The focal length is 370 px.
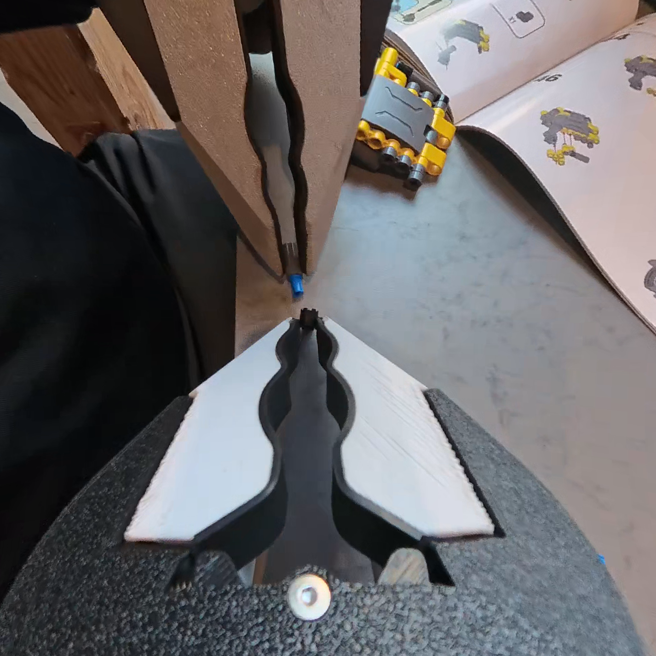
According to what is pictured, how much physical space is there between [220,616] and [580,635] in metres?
0.05

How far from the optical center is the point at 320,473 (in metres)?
0.14

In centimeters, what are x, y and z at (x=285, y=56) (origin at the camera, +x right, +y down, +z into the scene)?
(-1.3, -8.2, 12.1)

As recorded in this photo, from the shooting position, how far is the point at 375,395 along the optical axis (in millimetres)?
95

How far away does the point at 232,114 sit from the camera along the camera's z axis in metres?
0.12

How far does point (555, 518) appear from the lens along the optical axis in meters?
0.07

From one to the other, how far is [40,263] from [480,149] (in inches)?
8.47

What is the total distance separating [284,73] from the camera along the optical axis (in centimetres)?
12.3

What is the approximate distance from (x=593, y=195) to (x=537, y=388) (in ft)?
0.30

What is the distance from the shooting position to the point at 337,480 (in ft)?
0.23

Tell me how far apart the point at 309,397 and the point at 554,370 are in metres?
0.10

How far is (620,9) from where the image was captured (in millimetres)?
221

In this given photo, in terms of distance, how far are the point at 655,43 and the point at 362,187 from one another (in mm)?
160

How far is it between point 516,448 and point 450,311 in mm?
63

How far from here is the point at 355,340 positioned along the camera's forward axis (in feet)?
0.39

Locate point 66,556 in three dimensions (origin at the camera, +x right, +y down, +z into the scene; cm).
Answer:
(-4.2, 3.7, 5.5)

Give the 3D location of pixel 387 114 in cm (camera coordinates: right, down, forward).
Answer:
(2.6, -9.5, 17.9)

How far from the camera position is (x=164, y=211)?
0.27 meters
